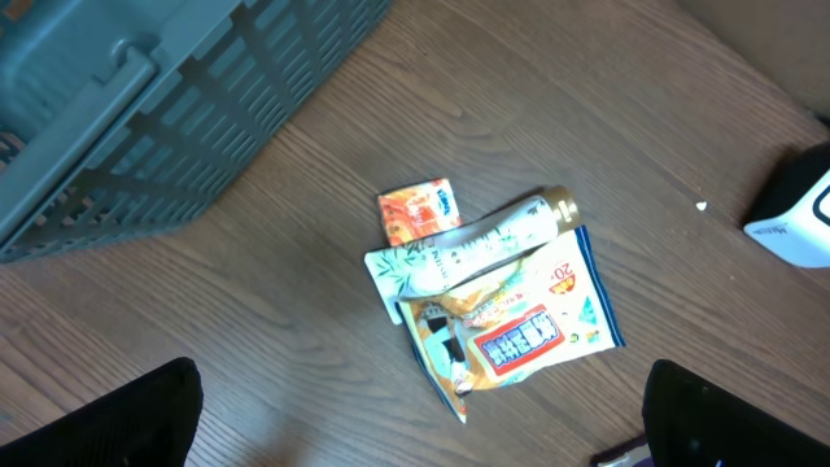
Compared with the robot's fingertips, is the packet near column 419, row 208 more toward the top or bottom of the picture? top
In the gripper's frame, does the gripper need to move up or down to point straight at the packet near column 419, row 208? down
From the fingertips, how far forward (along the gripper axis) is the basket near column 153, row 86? 132 mm
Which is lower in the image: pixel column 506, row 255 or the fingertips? the fingertips
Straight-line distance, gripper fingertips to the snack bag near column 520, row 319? 342 mm
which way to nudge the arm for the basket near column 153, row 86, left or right left
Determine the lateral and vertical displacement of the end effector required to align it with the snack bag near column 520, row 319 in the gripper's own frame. right: 103 mm, down: 187 mm
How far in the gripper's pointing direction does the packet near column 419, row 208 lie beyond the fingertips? 315 mm
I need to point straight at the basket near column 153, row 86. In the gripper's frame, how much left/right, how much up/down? left: 121 mm, up: 49 mm
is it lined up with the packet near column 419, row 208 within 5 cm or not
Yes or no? no
